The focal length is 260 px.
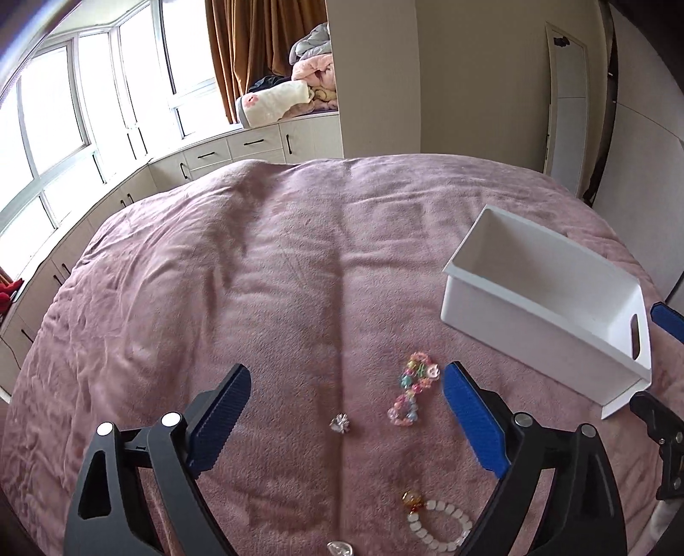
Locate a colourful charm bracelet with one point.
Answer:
[413,387]

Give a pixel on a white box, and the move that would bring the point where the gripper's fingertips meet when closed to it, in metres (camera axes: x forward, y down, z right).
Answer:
(552, 317), offset (0.061, -0.013, 0.197)

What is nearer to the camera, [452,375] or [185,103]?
[452,375]

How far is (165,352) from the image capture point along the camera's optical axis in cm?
27.9

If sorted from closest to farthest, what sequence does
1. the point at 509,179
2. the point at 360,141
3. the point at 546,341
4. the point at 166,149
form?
the point at 546,341 → the point at 509,179 → the point at 360,141 → the point at 166,149

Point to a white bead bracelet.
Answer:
(432, 526)

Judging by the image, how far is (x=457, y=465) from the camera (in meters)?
0.201

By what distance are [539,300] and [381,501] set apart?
34.6 centimetres

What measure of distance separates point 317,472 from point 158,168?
2.081 m

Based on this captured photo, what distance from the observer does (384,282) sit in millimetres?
365

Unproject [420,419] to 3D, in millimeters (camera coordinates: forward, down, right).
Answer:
(237, 126, 76)

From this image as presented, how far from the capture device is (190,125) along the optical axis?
1663mm

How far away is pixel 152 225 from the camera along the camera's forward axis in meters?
0.554

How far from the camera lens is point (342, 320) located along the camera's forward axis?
33.1 centimetres

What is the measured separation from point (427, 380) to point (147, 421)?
327mm

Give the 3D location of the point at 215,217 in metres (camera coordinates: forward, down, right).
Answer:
(0.448, -0.150, -0.250)

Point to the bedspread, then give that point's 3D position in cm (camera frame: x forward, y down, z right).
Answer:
(257, 265), at (38.6, -4.4, -13.5)

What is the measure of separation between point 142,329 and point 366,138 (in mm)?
1178

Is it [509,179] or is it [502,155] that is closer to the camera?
[509,179]

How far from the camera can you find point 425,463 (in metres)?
0.207

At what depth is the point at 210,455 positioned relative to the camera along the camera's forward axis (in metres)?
0.067
